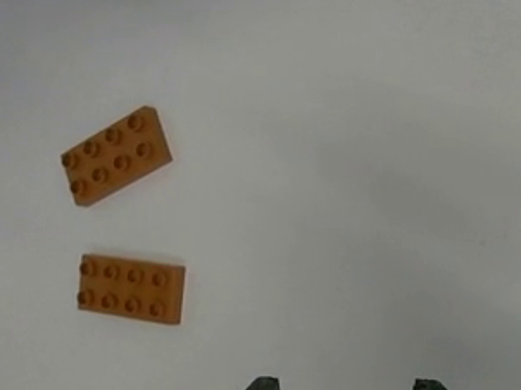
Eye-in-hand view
Operator: What's the actual width across the orange-tan lego @ (128,149)?
Robot: 1.2 inches
Operator: Checking: how far is the orange-tan lego @ (128,149) from my camera right now?
Robot: 14.4 inches
